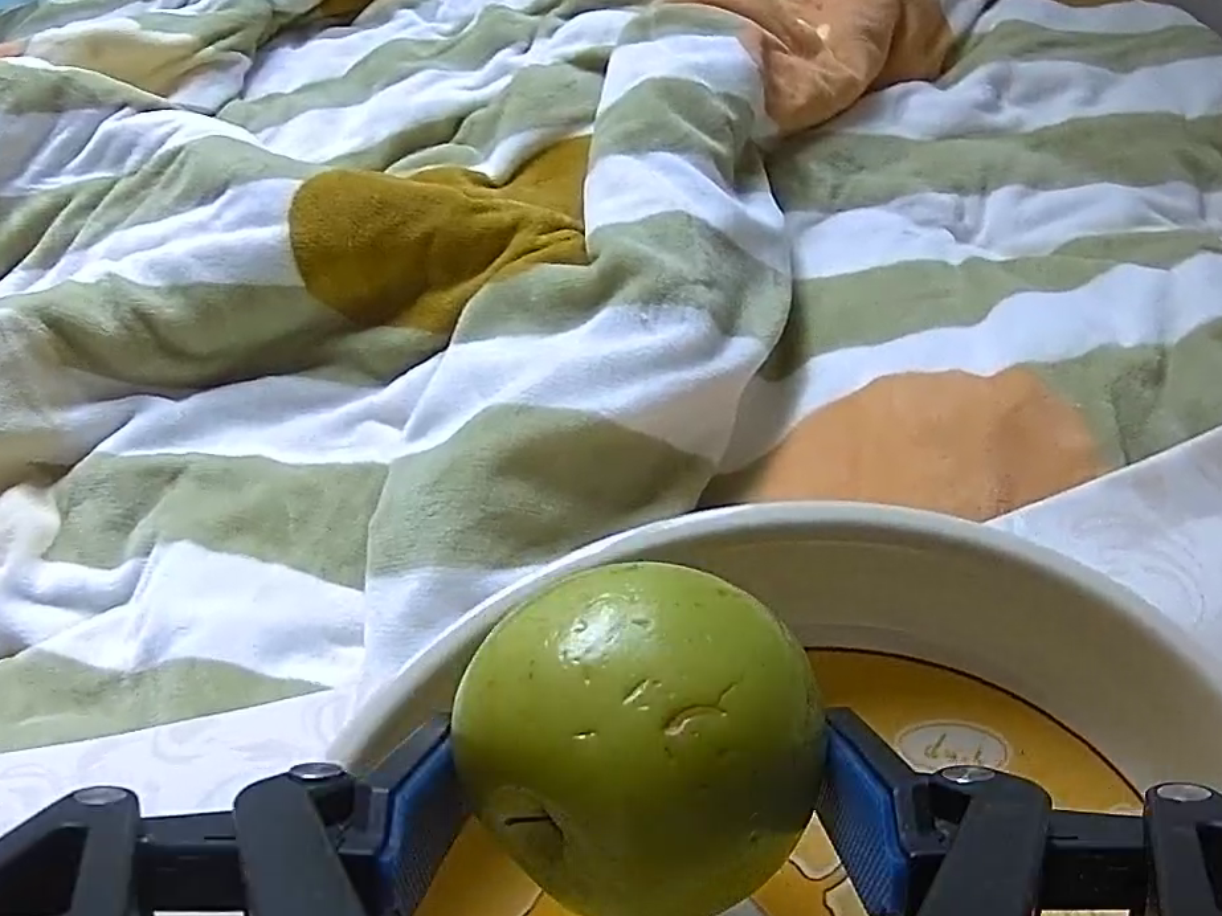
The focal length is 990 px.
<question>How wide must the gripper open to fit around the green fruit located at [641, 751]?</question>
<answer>Approximately 5 cm.</answer>
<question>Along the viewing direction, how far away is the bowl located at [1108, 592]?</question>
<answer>The camera is 17 cm from the bowl located at [1108, 592].</answer>
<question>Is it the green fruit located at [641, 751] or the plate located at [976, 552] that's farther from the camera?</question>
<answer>My answer is the plate.</answer>
